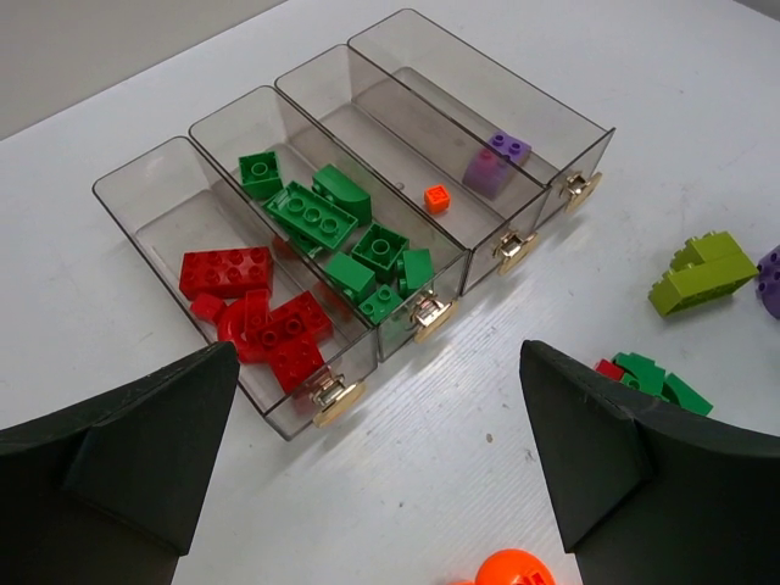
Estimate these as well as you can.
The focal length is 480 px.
The gripper is over the purple brick at column 489, row 170 and must go to the green brick at column 334, row 185. Which way across the image should it move, right or left? left
Which way would a fan aimed from the purple brick at column 489, row 170 at the green brick at column 334, row 185 push the air, right or left as seen by the camera? left
